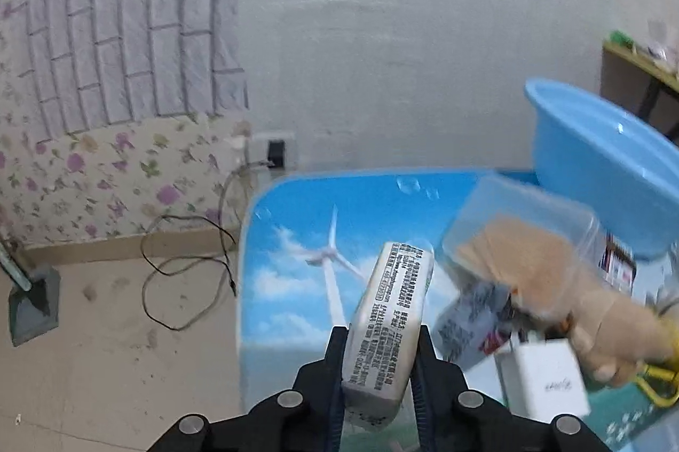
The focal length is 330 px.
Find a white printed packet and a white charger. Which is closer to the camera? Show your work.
White printed packet: pixel (387, 322), depth ≈ 10.8 cm
White charger: pixel (545, 375), depth ≈ 14.0 cm
Comparison: 10.8 < 14.0
Answer: white printed packet
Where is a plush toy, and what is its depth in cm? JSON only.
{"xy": [641, 322], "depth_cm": 12.9}
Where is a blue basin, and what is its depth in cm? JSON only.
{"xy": [614, 177], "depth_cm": 20.2}
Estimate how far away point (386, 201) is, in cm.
26.7
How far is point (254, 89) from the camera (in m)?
0.602
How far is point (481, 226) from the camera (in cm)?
19.0
